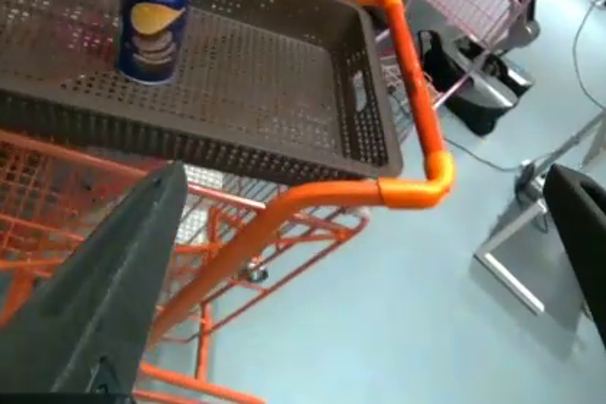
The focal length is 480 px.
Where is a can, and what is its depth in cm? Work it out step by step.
Pixel: (153, 25)
Endpoints: (121, 2), (187, 9)
Size in the image = √((187 − 121)² + (9 − 2)²) = 66 px
Actual size ≈ 6.3 cm
Depth = focal length × actual size ÷ size in the image = 480 × 6.3 ÷ 66 = 45.8 cm
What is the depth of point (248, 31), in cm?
69.1
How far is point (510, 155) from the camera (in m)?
2.418
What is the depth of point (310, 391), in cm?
125.1
